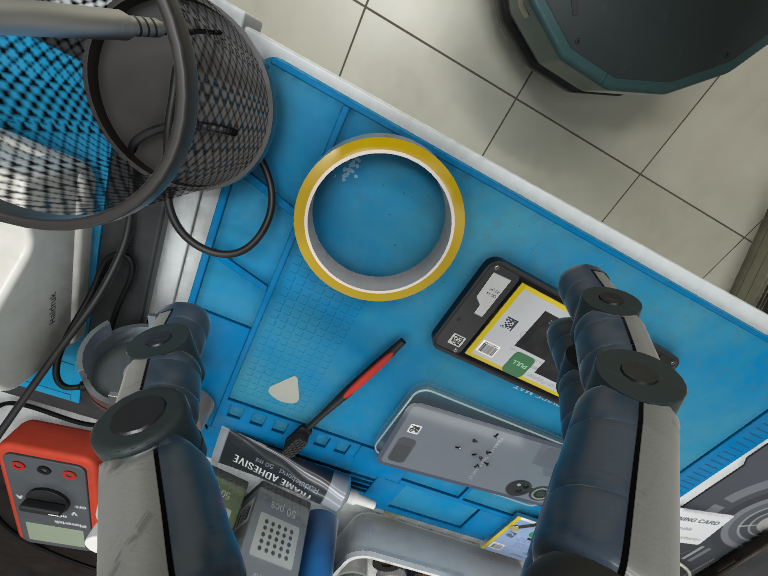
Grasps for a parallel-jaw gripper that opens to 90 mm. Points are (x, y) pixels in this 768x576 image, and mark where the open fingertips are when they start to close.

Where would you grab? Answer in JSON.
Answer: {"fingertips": [[423, 221], [479, 223]]}

